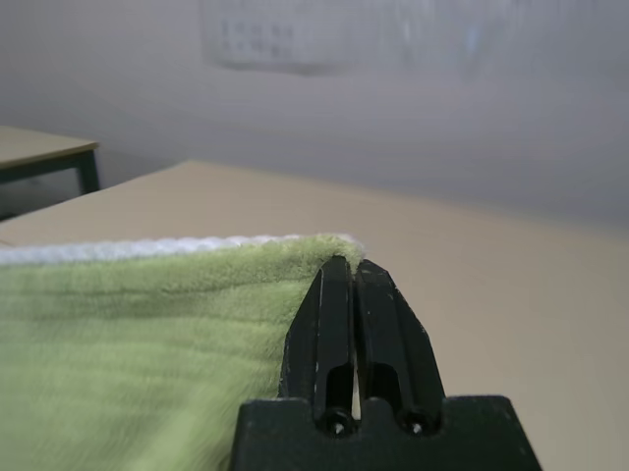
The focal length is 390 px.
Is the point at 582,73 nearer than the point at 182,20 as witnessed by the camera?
Yes

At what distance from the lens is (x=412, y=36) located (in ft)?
3.443

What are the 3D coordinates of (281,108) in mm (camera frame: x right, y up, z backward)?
(-90, 426, -1276)

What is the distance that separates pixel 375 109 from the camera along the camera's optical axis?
1.154 meters

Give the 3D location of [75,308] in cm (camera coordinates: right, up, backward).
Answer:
(-11.9, -3.6, -19.7)

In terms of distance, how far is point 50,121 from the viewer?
1734mm

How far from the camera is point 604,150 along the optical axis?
3.104 ft

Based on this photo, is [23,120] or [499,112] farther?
[23,120]

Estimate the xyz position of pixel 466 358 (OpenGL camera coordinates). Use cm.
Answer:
(17.6, -13.6, -43.2)

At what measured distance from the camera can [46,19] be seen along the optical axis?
1.507m

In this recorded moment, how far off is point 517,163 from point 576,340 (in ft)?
2.322

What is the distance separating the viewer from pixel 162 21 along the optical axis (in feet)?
4.342

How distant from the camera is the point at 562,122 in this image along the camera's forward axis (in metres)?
0.967

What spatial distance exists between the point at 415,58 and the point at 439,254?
26.49 inches

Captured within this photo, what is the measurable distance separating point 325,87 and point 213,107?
43.2cm

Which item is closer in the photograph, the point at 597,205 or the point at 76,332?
the point at 76,332

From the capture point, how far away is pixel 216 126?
4.602ft

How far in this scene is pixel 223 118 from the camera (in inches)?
54.28

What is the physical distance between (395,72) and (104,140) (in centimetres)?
125.7

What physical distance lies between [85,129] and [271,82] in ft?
3.099

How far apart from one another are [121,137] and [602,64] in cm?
163.4

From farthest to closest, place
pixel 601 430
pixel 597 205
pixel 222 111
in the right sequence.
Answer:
pixel 222 111, pixel 597 205, pixel 601 430

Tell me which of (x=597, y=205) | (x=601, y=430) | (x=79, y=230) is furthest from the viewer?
(x=597, y=205)
